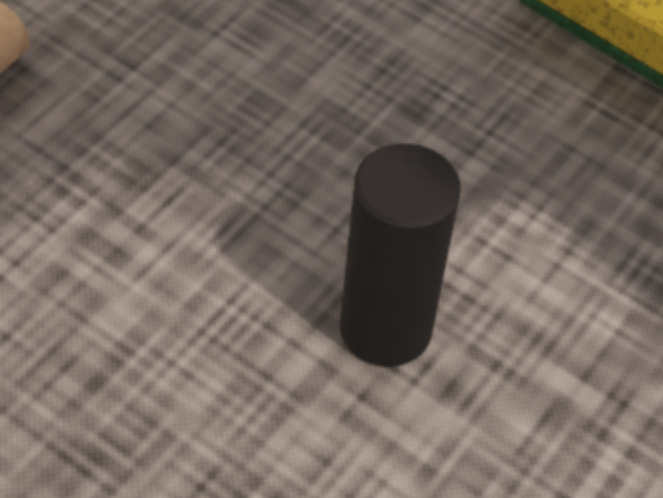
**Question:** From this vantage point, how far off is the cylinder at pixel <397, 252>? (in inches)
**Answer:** It's about 17.1 inches away.

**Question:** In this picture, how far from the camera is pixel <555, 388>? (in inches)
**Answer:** Around 19.2 inches.

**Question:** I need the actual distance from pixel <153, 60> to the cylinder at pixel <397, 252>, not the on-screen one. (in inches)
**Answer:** roughly 6.7 inches

